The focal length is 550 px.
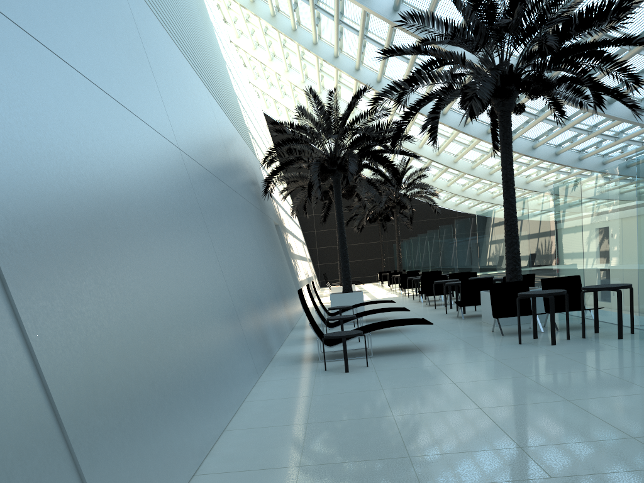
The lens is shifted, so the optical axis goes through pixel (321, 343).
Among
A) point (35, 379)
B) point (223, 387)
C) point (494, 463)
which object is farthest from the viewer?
point (223, 387)

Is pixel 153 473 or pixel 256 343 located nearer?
pixel 153 473

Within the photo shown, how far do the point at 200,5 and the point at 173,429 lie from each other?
58.2 feet

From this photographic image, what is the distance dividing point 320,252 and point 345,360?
3429cm

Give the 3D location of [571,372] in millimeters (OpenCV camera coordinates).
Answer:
(2850, 332, 6252)

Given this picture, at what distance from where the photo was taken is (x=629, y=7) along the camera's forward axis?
8611 millimetres

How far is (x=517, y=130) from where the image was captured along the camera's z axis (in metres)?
21.4

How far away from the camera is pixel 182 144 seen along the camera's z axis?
24.9ft

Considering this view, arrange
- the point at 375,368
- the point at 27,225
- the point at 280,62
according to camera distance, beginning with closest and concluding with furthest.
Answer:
the point at 27,225 < the point at 375,368 < the point at 280,62

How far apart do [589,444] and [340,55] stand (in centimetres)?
2127

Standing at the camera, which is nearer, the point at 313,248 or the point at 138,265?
the point at 138,265

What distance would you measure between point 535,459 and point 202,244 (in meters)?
4.74

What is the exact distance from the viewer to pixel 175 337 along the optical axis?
4713 mm

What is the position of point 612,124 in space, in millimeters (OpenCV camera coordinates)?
(9180, -6937, 17342)

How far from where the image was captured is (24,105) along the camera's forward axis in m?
3.33

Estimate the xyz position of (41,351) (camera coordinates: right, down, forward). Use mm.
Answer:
(-1370, 38, 2682)

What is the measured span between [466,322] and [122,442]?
967cm

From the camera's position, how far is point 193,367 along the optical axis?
494 cm

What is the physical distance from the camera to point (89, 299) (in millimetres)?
3360

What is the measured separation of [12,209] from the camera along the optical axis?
9.28 ft

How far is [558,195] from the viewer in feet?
33.8

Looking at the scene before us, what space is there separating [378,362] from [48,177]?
550cm

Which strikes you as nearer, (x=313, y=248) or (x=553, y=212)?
(x=553, y=212)
